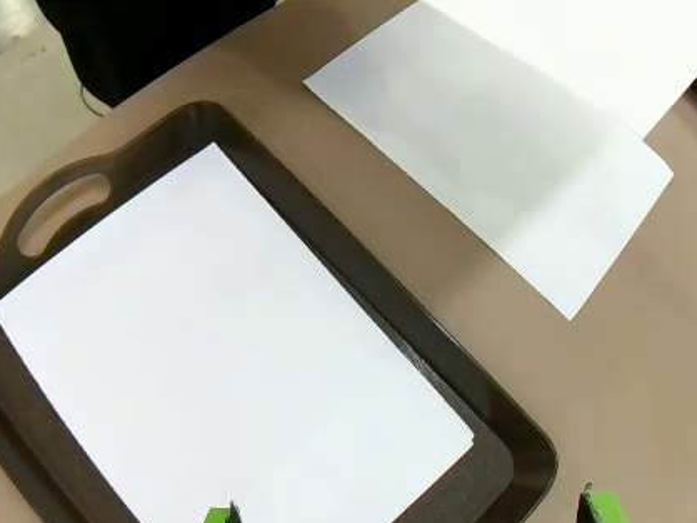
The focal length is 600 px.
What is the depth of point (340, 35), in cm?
49.2
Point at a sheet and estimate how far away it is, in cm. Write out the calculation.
Pixel: (189, 338)
Opposite edges: (113, 485), (339, 285)
Span in the image = sqrt((339 - 113)^2 + (485 - 285)^2) = 302 px
Actual span: about 21.3 cm
Distance = focal length * actual span / span in the image = 600 * 21.3 / 302 = 42.3 cm
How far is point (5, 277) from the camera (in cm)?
37.6
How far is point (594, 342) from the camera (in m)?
0.47
